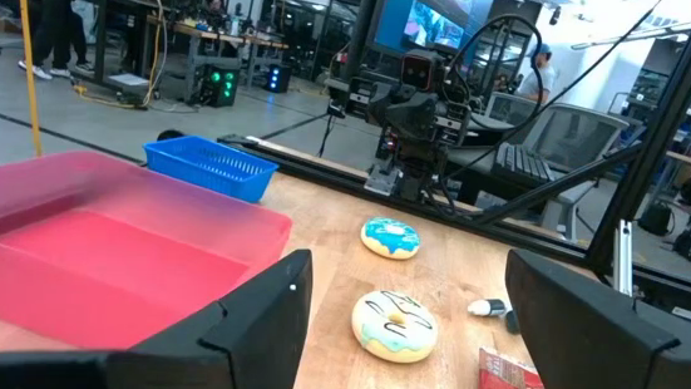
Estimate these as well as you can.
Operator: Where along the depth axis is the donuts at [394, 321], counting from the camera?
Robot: Around 37.2 cm.
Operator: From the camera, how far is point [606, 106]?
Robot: Point [606, 106] sits about 355.7 cm away.
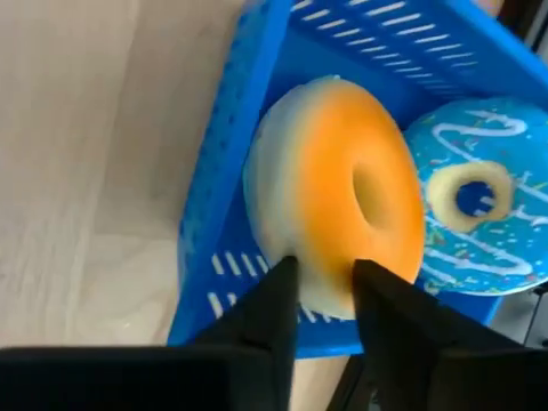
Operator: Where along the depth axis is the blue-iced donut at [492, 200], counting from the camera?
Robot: Around 13.5 cm.
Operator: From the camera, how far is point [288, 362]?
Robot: Point [288, 362] sits about 8.0 cm away.
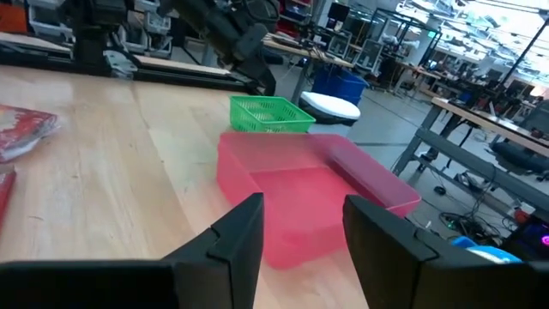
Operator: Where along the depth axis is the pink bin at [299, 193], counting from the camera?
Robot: Around 42.8 cm.
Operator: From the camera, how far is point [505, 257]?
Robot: Point [505, 257] sits about 31.1 cm away.
